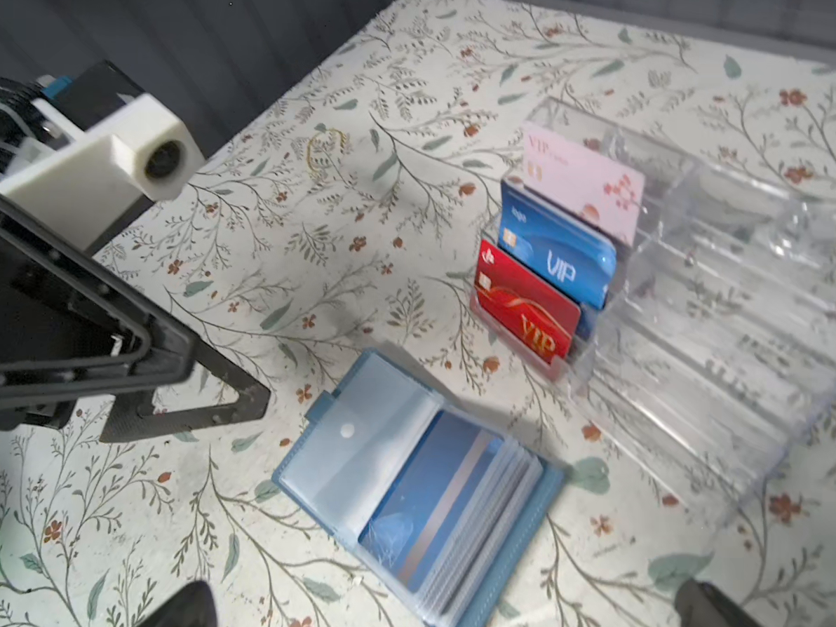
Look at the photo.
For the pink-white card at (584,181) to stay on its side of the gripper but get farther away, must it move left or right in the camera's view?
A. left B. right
B
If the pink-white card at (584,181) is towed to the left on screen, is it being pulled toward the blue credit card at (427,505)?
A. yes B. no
A
